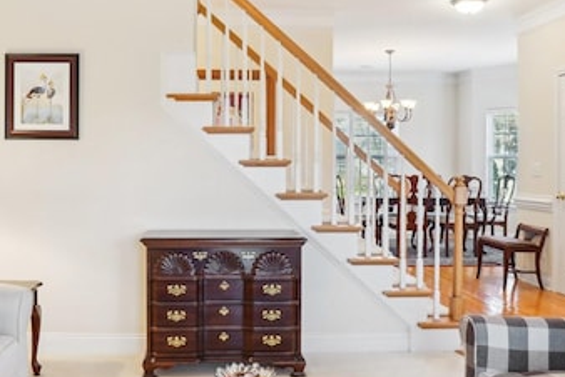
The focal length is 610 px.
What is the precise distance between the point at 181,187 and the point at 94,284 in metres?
0.84

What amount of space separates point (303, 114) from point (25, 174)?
2.83 meters

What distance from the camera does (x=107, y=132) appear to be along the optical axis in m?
3.84

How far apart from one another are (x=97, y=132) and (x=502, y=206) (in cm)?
663

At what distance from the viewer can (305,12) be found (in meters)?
6.08

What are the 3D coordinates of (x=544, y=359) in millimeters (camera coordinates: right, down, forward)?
(963, 636, 2441)

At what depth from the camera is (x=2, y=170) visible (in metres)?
3.77

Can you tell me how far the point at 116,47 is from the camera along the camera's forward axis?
382 centimetres

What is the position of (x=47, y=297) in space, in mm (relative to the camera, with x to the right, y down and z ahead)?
(-1512, 704, 3833)

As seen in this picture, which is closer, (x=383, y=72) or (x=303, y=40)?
(x=303, y=40)

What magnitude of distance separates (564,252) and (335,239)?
2.90 meters

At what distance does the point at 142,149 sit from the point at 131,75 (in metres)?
0.48

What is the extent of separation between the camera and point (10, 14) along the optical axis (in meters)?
3.74

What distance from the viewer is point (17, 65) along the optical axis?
374 centimetres

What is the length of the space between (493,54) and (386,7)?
3.43 meters

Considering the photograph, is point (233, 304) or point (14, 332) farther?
point (233, 304)

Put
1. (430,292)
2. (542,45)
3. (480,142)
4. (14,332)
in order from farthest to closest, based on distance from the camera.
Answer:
(480,142) → (542,45) → (430,292) → (14,332)

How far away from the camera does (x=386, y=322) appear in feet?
13.6

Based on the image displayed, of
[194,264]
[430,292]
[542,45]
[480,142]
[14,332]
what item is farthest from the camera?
[480,142]

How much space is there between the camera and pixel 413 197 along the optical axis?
8.07 m

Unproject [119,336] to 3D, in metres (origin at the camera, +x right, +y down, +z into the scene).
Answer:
(-1.05, 0.95, 3.89)

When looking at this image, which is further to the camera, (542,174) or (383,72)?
(383,72)

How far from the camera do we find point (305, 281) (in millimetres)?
4068
